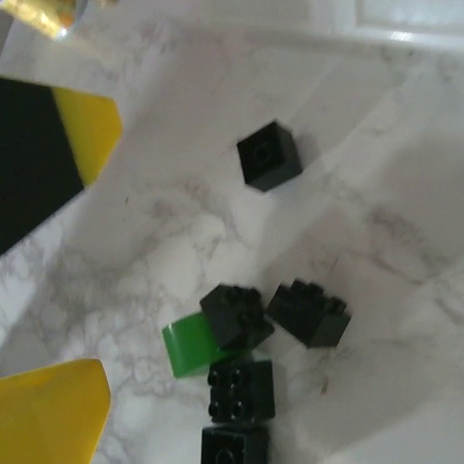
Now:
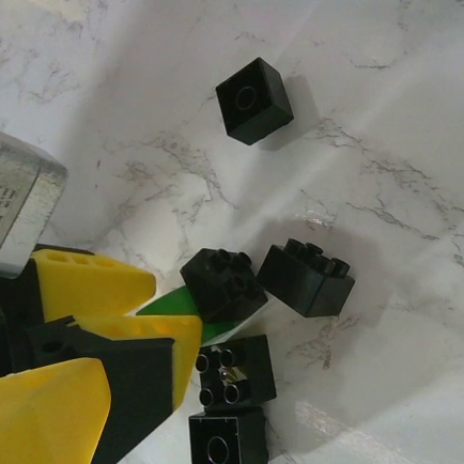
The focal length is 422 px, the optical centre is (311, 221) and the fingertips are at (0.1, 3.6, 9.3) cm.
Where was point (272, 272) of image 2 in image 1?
[279, 306]
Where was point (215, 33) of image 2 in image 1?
[236, 92]
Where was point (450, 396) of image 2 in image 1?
[430, 422]
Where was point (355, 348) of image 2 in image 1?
[349, 376]
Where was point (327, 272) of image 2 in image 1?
[327, 309]
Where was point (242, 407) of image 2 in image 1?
[250, 426]
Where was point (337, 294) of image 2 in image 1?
[335, 328]
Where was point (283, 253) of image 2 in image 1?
[290, 291]
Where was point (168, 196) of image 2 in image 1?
[189, 233]
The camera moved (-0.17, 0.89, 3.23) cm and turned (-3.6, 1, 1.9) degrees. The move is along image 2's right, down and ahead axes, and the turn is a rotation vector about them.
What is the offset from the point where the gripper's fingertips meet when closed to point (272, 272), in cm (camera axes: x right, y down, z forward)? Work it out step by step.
Match in image 1: (279, 306)
Lens distortion: small
Corrected for the turn = (279, 306) rotated by (3.6, -1, -1.9) degrees = (274, 280)
Parallax in y = 280 - 272 = 8 px, too small to triangulate
Estimated depth: about 18.4 cm
Right of the camera = (x - centre x) * depth / focal length = (272 - 311) * 18.4 / 422 = -1.7 cm
Down from the camera = (y - centre y) * depth / focal length = (272 - 221) * 18.4 / 422 = 2.2 cm
From the fingertips = (right, down, depth) - fingertips = (-1.7, 2.2, 18.4) - (0.1, 3.6, 9.3) = (-1.8, -1.4, 9.1) cm
Is that point where the fingertips would close? no
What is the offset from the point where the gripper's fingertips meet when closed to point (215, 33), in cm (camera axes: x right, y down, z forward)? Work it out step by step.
Match in image 1: (236, 92)
Lens distortion: small
Corrected for the turn = (236, 92) rotated by (3.6, -1, -1.9) degrees = (222, 65)
Parallax in y = 65 - 33 = 32 px
Pixels from centre = 65 - 221 = -156 px
Depth = (focal length * move down - pixels from centre * move ahead) / parallax = (422 * 0.89 - (-156) * 3.23) / 32 = (375.58 - (-503.88)) / 32 = 879.46 / 32 = 27.5 cm
Right of the camera = (x - centre x) * depth / focal length = (215 - 311) * 27.5 / 422 = -6.3 cm
Down from the camera = (y - centre y) * depth / focal length = (33 - 221) * 27.5 / 422 = -12.3 cm
From the fingertips = (right, down, depth) - fingertips = (-6.3, -12.3, 27.5) - (0.1, 3.6, 9.3) = (-6.4, -15.9, 18.2) cm
Is that point where the fingertips would close? no
